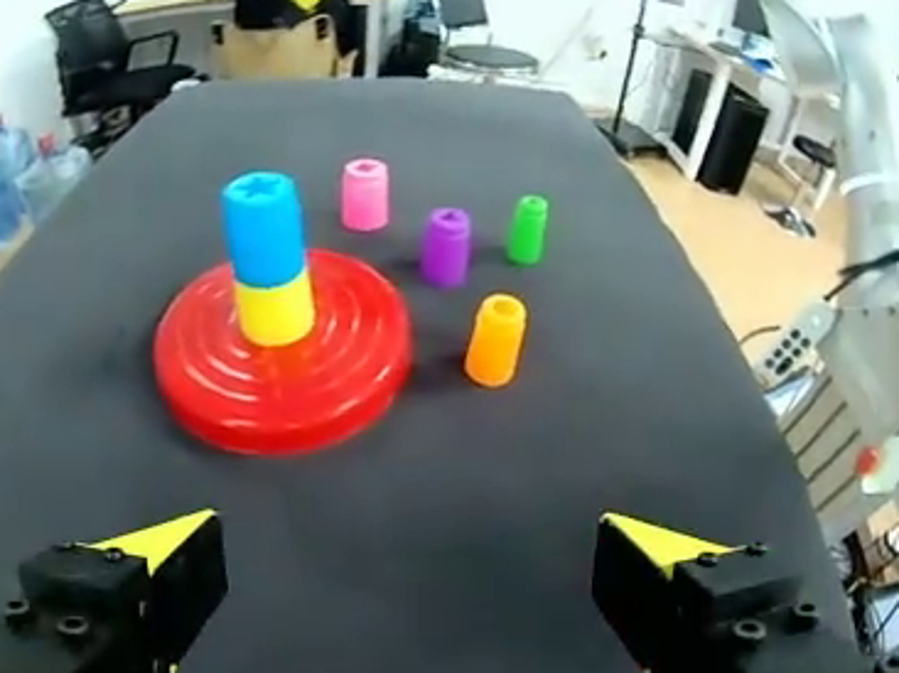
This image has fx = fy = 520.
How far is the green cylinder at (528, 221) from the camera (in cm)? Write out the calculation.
Physical size ≈ 5.6 cm
Opposite edges: (528, 197), (528, 264)
Apparent size = 264 − 197 = 67 px
Depth = focal length × physical size / apparent size = 520 × 5.6 / 67 = 43.5 cm
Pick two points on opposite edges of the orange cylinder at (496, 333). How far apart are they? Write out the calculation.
Physical size ≈ 6.0 cm
Opposite edges: (486, 387), (505, 295)
Apparent size = √((505 − 486)² + (387 − 295)²) = 94 px
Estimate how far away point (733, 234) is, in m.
2.005
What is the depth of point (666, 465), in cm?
28.8
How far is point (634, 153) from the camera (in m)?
2.493
